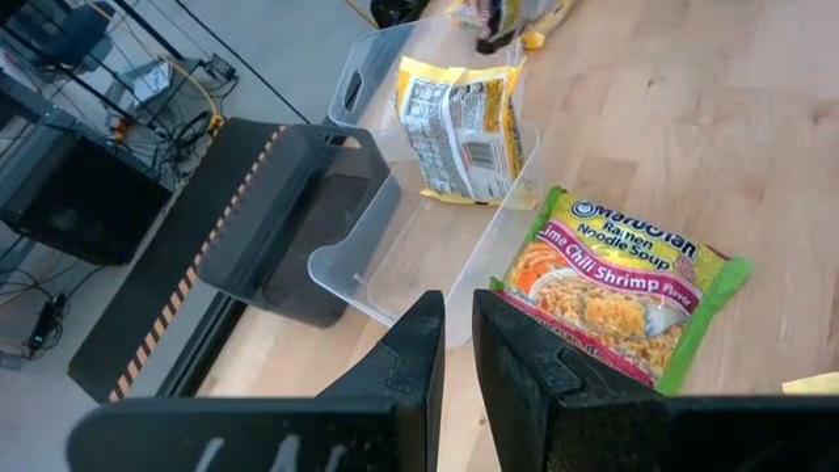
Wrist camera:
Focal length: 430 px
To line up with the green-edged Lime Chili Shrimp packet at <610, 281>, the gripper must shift right.
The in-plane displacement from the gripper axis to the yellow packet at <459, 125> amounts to 18 millimetres right and 26 millimetres up.
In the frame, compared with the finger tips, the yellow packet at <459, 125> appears higher.
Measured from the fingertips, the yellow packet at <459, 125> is 252 millimetres away.
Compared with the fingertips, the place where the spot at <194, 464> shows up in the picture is lower.
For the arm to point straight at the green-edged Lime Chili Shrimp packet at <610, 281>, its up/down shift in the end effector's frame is 75 millimetres down.
